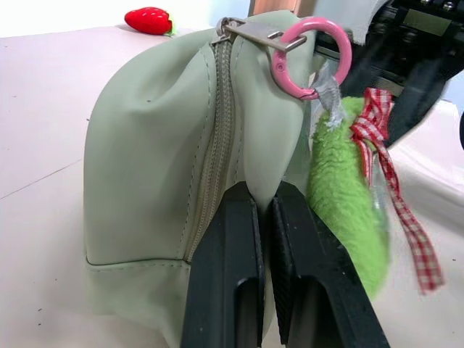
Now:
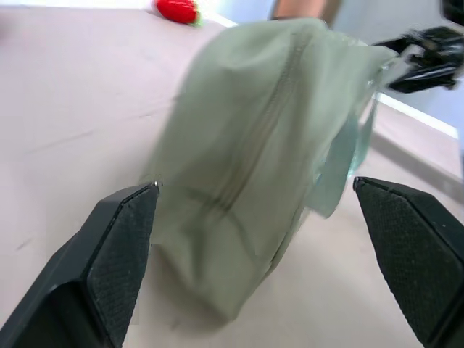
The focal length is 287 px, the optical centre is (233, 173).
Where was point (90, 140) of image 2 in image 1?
[58, 175]
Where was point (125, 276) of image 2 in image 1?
on the gripper
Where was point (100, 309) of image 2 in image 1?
on the gripper
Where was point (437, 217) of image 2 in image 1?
on the gripper
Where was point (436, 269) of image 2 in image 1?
on the gripper
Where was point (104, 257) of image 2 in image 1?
on the gripper
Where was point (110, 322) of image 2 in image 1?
on the gripper
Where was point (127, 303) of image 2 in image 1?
on the gripper
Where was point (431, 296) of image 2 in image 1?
on the gripper
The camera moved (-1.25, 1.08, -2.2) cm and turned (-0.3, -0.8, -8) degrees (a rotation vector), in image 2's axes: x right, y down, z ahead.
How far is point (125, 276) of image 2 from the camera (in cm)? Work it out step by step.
Same point in image 1: it moves with the camera, so can't triangulate
Depth ≈ 7.2 cm
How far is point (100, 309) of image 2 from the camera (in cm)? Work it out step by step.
Same point in image 1: it moves with the camera, so can't triangulate
Depth ≈ 6.0 cm
